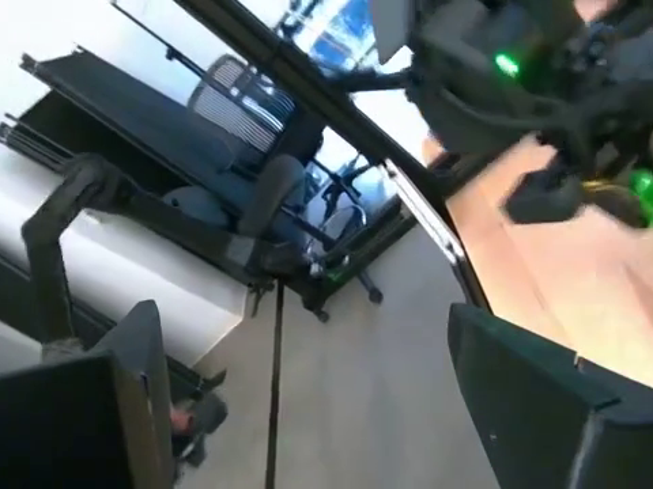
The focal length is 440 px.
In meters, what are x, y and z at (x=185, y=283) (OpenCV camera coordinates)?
(-0.975, 0.268, 3.039)

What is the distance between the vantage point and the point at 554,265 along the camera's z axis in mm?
428

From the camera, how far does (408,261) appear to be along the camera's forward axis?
209.5 centimetres

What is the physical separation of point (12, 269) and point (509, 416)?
3271 millimetres

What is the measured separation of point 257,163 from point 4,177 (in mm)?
1477

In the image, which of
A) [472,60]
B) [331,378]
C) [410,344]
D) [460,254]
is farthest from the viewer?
[331,378]

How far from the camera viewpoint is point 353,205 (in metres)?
2.473

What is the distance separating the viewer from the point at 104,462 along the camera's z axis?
0.051 metres

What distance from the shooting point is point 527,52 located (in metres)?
0.246

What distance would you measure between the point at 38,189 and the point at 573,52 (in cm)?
298.9

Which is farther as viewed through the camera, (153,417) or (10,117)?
(10,117)

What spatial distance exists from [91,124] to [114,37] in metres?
0.755

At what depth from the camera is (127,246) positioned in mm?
2872

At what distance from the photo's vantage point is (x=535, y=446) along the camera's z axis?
75 mm

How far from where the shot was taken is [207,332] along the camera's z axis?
328.8 centimetres

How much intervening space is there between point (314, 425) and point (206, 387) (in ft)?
4.667

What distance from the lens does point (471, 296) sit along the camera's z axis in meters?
0.491

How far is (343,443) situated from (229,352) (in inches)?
61.53

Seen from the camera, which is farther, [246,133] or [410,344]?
[246,133]

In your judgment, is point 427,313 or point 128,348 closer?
point 128,348

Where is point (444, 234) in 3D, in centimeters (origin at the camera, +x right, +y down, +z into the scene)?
(14.5, -1.3, 54.8)

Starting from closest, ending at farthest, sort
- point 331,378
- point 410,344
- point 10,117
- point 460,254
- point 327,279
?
point 460,254 → point 327,279 → point 410,344 → point 331,378 → point 10,117

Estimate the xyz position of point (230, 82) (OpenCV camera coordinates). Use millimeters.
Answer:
(-592, -1004, 2709)
